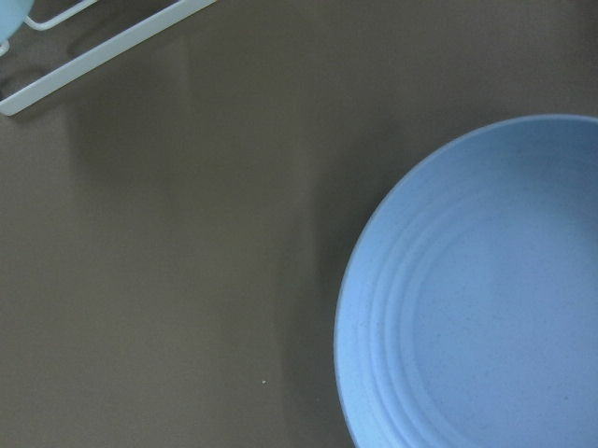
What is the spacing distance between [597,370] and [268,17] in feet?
0.878

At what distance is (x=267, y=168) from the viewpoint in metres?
0.241

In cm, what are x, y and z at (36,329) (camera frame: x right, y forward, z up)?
(-14.1, 23.3, -5.6)

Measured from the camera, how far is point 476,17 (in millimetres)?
249

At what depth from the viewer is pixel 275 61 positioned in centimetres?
24.5

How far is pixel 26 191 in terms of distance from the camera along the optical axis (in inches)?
9.33

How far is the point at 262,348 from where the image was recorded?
23.5 centimetres

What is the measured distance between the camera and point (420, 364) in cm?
23.3

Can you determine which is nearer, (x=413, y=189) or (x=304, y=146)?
(x=413, y=189)

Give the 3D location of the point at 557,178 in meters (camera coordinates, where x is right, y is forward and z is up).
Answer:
(0.141, 0.237, 0.026)

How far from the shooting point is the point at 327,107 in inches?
9.60

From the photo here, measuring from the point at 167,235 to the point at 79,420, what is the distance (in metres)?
0.109

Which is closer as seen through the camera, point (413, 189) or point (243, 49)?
point (413, 189)

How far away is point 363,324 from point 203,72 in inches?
6.44

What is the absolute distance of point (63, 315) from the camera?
0.234 meters

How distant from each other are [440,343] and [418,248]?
53 mm

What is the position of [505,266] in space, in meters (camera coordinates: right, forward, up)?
(0.113, 0.239, -0.022)

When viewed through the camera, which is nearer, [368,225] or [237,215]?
[368,225]

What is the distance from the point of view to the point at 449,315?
0.775 feet

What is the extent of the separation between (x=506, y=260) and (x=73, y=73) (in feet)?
0.854

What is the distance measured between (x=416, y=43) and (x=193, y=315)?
19.6cm
